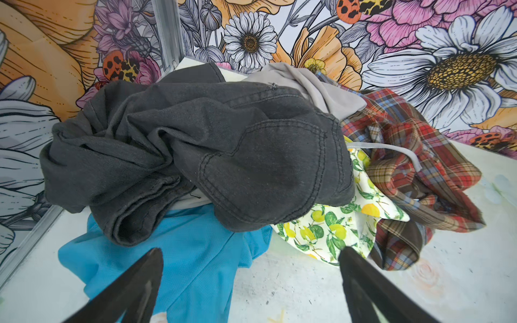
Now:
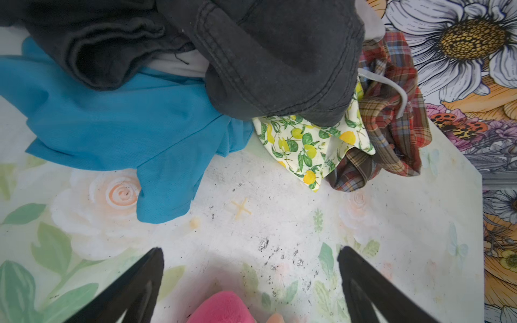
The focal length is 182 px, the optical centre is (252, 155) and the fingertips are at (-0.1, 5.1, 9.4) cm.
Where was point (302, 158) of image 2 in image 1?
[332, 243]
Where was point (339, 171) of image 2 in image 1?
[382, 244]
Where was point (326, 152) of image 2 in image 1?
[357, 228]
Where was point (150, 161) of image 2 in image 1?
[178, 300]
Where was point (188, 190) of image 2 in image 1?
[218, 320]
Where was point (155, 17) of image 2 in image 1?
[173, 168]
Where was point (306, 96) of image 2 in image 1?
[299, 204]
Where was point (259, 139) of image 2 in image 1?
[280, 237]
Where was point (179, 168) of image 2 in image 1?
[204, 300]
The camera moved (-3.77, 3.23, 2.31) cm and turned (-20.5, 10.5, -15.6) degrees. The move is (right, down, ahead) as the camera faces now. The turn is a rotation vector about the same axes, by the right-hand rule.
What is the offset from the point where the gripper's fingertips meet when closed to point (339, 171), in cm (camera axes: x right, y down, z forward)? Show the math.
Match in image 1: (382, 244)
Lens distortion: small
Without the rotation = (382, 244) rotated by (20.5, -10.5, 15.6) degrees = (312, 190)
Disparity in x = 312 - 339 = -27 px
Pixels from centre = 312 - 252 = 60 px
Depth = (focal length * move right - pixels from centre * move ahead) / disparity = (182 * (-3.77) - 60 * 2.31) / (-27) = (-686.14 - 138.6) / (-27) = -824.74 / (-27) = 30.5 cm
Right of the camera: about 14.8 cm
Down from the camera: about 2.5 cm
Offset = (right, down, depth) - fingertips = (14.8, 2.5, 30.5) - (-0.1, 5.1, 9.4) = (14.9, -2.6, 21.1) cm
Between the fingers? no
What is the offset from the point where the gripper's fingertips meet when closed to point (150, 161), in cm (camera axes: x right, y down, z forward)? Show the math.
Match in image 1: (178, 300)
Lens distortion: small, but non-square pixels can throw off triangulation
Estimated depth: about 16.7 cm
Right of the camera = (x - centre x) * depth / focal length = (150 - 252) * 16.7 / 182 = -9.4 cm
Down from the camera = (y - centre y) * depth / focal length = (161 - 155) * 16.7 / 182 = 0.6 cm
Offset = (right, down, depth) - fingertips = (-9.4, 0.6, 16.7) - (-0.1, 5.1, 9.4) = (-9.3, -4.5, 7.3) cm
Between the fingers? no
